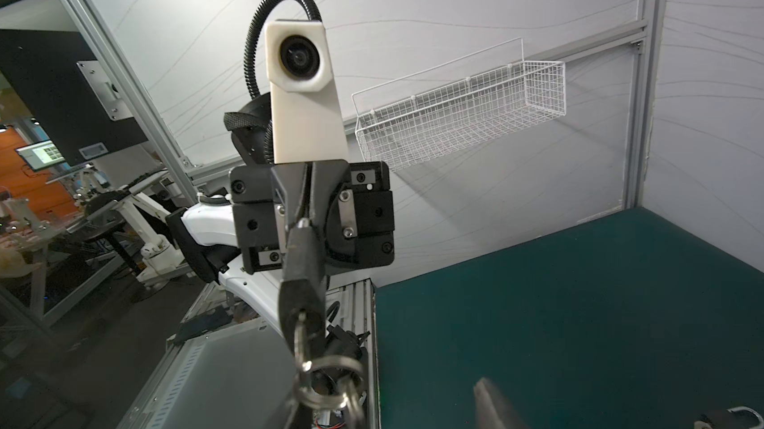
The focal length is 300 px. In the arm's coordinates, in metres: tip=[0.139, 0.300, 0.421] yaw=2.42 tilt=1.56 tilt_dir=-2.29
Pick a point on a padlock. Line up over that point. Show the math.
Padlock: at (305, 269)
Spot straight below the gripper: below the picture
Gap right in the picture ≈ -0.016 m
Gap up in the picture ≈ 0.014 m
Picture right, in the arm's axes = (cos(yaw), sin(yaw)) = (cos(2.42), sin(2.42)) = (-0.751, 0.661)
Picture up, in the arm's axes = (-sin(yaw), cos(yaw)) = (-0.661, -0.751)
Move = gap right · picture right + gap up · picture up = -0.016 · (-0.751, 0.661) + 0.014 · (-0.661, -0.751) = (0.003, -0.021) m
Target = tip + move = (0.139, 0.300) + (0.003, -0.021) = (0.142, 0.279) m
Distance to move = √(0.003² + (-0.021)²) = 0.021 m
Lined up already (within 0.02 m)? 0.021 ≥ 0.02, so no
